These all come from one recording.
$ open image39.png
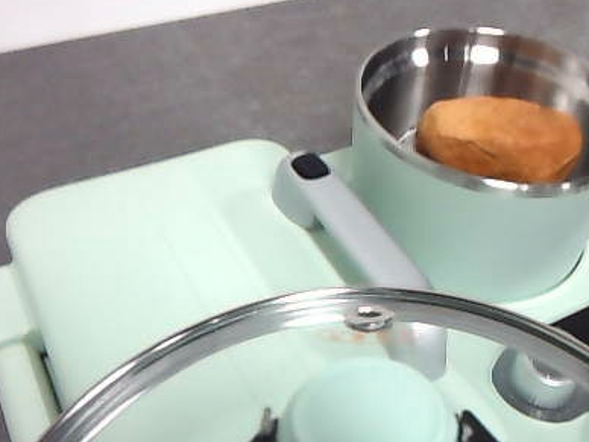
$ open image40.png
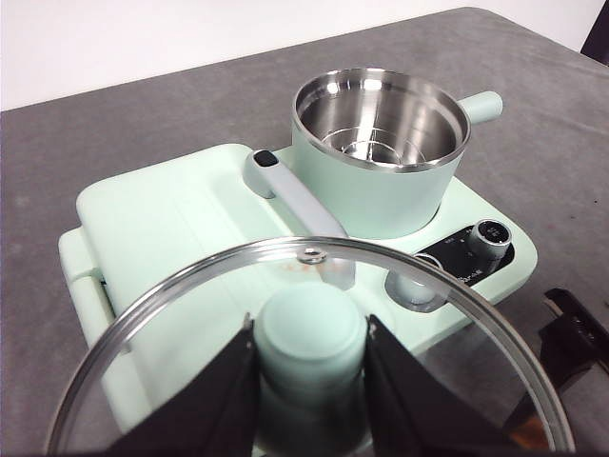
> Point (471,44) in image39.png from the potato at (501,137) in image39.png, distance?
9.4 cm
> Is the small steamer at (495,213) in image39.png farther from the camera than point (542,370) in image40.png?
yes
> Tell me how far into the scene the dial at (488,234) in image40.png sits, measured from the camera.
38.2 cm
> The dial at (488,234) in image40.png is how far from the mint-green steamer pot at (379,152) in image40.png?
13.8 cm
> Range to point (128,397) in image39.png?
17.3 cm
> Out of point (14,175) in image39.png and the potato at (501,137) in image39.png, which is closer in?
the potato at (501,137) in image39.png
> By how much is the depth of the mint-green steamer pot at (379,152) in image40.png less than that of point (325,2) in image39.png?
31.6 cm
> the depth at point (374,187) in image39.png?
37.5 cm
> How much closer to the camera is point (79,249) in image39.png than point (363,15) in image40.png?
45.8 cm
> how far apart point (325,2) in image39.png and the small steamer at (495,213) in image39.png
49.3 cm
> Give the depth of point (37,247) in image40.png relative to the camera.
43.2 cm
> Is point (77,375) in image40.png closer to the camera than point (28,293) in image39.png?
yes
